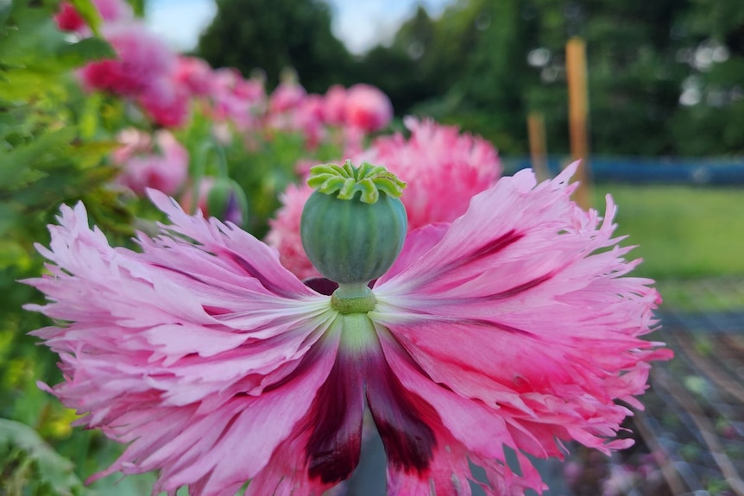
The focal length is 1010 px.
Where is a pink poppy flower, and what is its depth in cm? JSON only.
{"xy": [409, 160], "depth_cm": 40.1}
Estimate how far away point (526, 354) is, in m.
0.31
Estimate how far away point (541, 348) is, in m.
0.31
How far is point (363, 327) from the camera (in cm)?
33.1
